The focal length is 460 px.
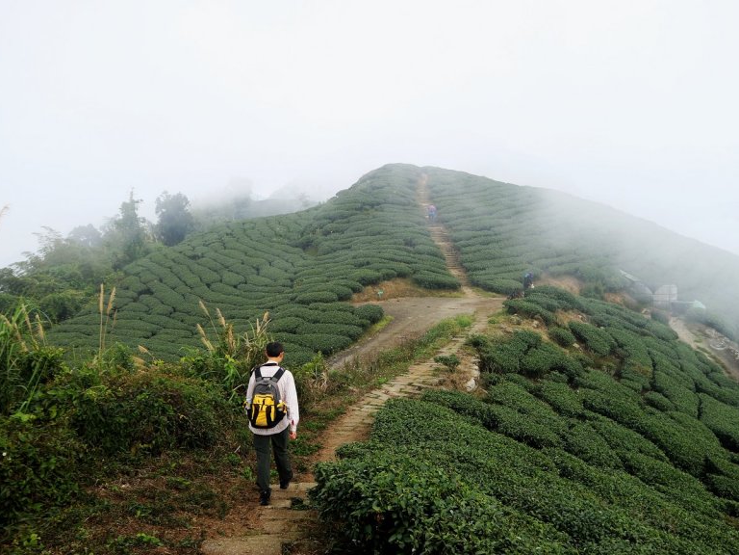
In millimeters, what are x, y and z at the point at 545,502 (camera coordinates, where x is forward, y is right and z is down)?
(5569, 2183, 2783)

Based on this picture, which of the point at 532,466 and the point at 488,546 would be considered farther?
the point at 532,466

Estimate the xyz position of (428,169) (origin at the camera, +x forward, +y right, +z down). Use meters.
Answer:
(54.64, 7.16, -12.87)

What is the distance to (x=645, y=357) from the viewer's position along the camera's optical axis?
1507 centimetres

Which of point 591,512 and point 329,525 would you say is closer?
point 329,525

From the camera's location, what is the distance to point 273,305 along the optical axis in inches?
837

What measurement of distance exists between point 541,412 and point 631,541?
4.40 metres

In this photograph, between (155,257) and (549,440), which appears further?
(155,257)

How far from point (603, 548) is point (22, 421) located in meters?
5.93

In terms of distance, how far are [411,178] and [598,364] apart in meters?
36.8

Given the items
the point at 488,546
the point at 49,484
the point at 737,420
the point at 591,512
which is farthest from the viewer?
the point at 737,420

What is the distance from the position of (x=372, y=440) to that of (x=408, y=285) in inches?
627

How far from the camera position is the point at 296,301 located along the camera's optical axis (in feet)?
67.6

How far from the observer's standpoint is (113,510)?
4.37m

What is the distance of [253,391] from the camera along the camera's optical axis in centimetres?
518

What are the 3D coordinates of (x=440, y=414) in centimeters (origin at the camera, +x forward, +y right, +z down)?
(803, 126, 240)

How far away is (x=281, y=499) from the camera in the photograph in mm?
5364

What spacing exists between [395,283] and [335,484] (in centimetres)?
1804

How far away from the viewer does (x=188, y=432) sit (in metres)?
5.97

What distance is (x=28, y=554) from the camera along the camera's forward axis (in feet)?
11.5

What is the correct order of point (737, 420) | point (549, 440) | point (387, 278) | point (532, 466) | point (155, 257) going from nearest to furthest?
point (532, 466)
point (549, 440)
point (737, 420)
point (387, 278)
point (155, 257)

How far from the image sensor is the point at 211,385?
7.14 metres

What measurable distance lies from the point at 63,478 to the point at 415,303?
16.4 m
